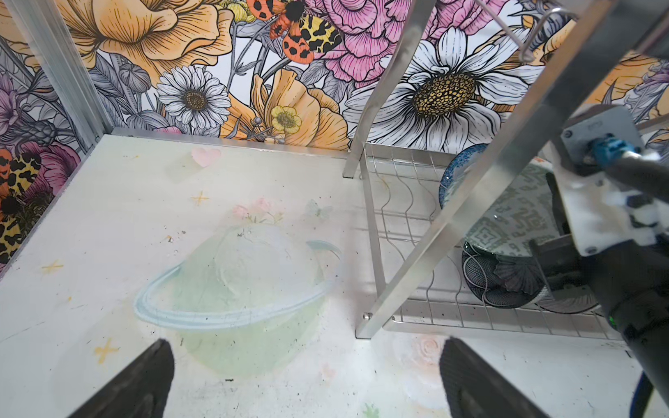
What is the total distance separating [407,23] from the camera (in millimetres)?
279

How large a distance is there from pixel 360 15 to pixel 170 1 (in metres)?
0.276

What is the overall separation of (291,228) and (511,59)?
0.442 metres

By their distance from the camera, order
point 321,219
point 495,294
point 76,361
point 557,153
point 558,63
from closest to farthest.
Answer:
point 558,63 < point 557,153 < point 76,361 < point 495,294 < point 321,219

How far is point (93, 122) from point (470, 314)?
27.56 inches

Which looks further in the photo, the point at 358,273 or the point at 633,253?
the point at 358,273

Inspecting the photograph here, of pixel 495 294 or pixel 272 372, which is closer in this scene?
pixel 272 372

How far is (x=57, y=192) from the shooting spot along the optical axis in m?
0.428

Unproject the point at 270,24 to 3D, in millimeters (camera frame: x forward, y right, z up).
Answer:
(403, -98, 262)

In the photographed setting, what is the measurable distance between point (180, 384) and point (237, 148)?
0.362 metres

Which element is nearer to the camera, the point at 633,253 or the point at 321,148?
the point at 633,253

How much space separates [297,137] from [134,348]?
416mm

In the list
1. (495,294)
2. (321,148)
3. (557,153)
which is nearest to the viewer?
(557,153)

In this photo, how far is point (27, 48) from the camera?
0.351 m

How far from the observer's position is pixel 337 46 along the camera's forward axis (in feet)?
1.425

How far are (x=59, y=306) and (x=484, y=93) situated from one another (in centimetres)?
69.8

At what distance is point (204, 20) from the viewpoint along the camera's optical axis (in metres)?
0.392

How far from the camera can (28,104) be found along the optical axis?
361 millimetres

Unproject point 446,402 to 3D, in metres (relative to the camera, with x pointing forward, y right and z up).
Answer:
(0.337, 0.125, -0.206)

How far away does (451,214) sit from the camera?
0.183 meters

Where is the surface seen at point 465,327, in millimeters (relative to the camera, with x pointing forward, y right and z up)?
(396, 173, -148)

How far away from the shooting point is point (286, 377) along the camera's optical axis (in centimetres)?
31.5

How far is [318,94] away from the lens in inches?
19.40
